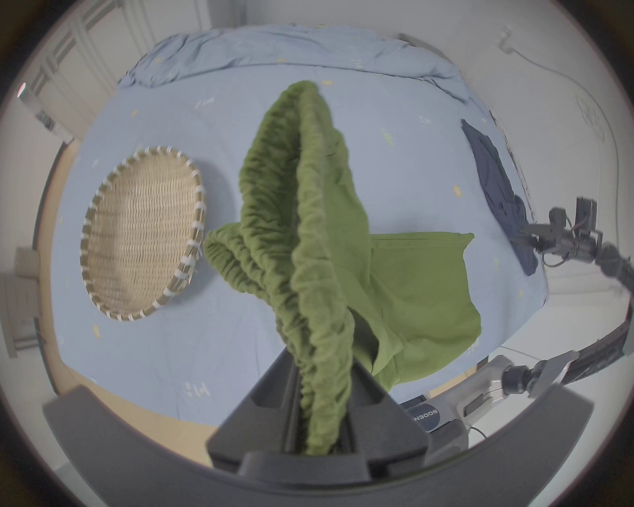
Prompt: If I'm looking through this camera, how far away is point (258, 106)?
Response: 30.6 cm

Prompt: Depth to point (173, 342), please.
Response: 22.2 cm

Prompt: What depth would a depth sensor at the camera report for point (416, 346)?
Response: 25.1 cm

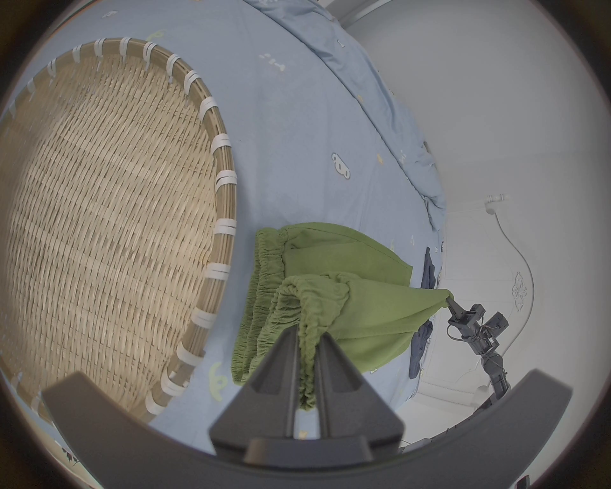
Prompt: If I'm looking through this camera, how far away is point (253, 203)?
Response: 16.9 cm

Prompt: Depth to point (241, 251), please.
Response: 15.9 cm

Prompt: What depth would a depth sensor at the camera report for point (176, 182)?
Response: 10.7 cm

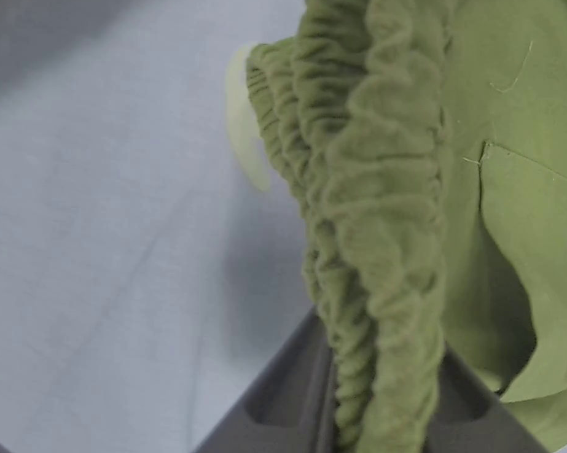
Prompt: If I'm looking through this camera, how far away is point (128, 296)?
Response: 11.5 cm

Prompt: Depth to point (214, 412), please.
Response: 12.8 cm

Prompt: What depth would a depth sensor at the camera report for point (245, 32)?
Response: 11.0 cm

